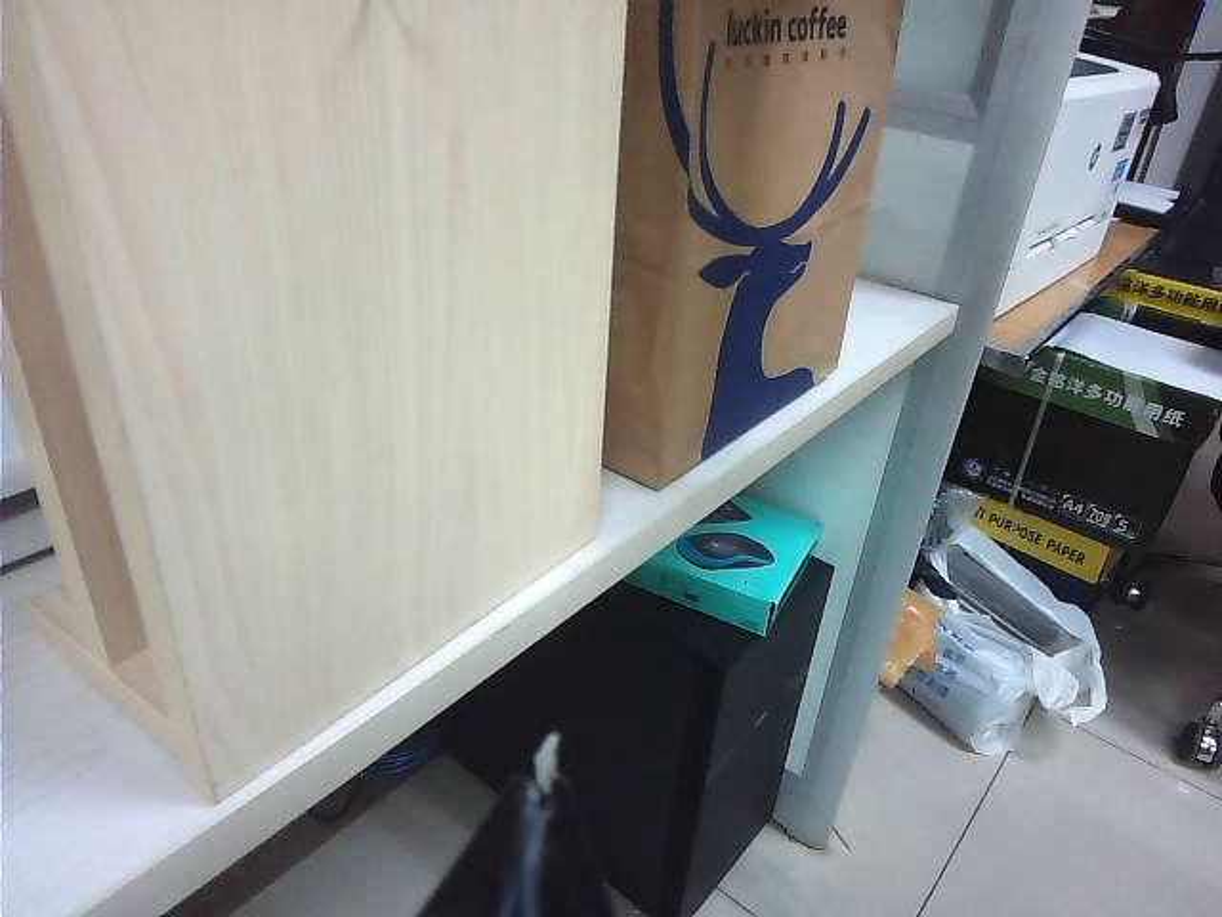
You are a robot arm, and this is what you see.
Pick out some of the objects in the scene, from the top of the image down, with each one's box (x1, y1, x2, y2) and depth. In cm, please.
1. light wooden box: [4, 0, 624, 797]; 23.7 cm
2. brown paper bag: [603, 0, 903, 487]; 40.6 cm
3. white printer: [997, 53, 1159, 315]; 86.8 cm
4. teal mouse box: [626, 497, 821, 636]; 85.0 cm
5. black cabinet: [443, 560, 831, 917]; 86.6 cm
6. white plastic bag: [899, 602, 1033, 755]; 129.0 cm

